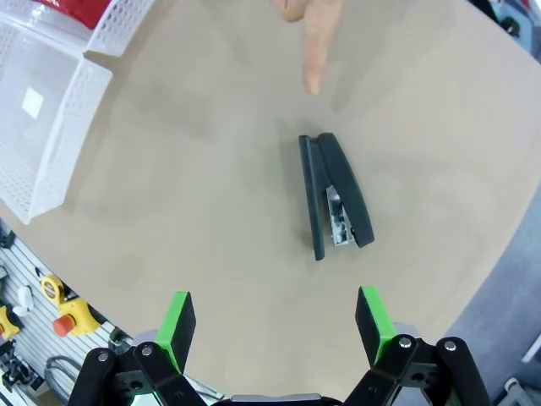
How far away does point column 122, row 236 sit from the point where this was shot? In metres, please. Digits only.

0.352

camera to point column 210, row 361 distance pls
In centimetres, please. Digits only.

36.6

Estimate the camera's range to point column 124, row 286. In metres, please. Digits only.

0.365

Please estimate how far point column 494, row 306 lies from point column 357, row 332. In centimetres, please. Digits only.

113.5

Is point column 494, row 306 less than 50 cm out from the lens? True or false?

false

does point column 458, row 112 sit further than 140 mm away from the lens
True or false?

true

